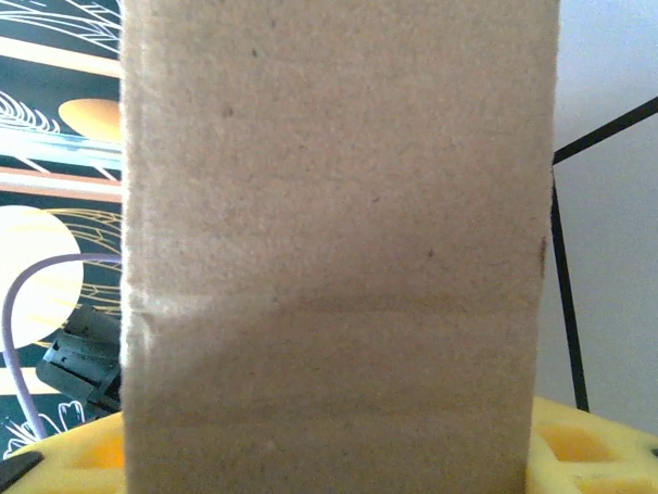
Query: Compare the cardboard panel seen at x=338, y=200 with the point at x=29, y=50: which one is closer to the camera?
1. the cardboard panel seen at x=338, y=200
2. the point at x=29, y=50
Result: 1. the cardboard panel seen at x=338, y=200
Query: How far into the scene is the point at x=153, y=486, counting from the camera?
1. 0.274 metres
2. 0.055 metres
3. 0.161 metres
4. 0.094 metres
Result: 2. 0.055 metres
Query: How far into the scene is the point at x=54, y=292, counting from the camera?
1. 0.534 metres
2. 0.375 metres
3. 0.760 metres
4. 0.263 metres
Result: 3. 0.760 metres
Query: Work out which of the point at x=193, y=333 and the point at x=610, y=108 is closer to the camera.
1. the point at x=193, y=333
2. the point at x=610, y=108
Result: 1. the point at x=193, y=333
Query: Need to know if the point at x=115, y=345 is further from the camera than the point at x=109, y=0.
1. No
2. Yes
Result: 1. No
